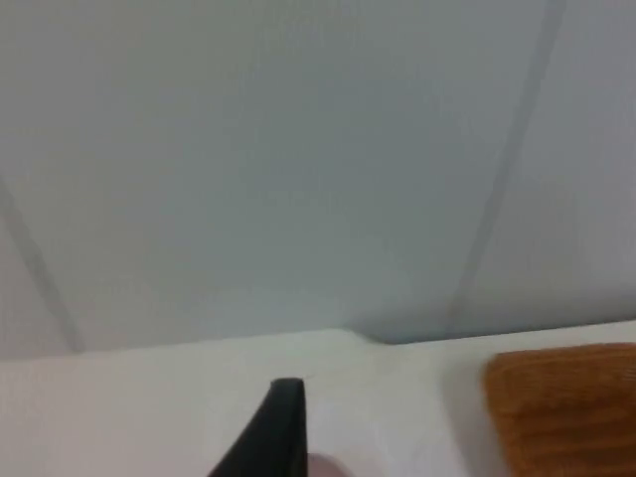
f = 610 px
[request] Is the grey partition wall at pixel (297, 150) less than 1000 mm from the camera? Return a boolean.
[reply] true
[request] Estimate how far from the lens pixel (497, 331) is. Give it in millimetres.
[reply] 741 mm
[request] In terms of depth, which comes first from the camera: pixel (319, 250) or pixel (385, 93)?
[reply] pixel (385, 93)
[request] How far off is pixel (73, 123) from the grey partition wall at pixel (297, 150)? Give it in millimetres.
[reply] 162 mm
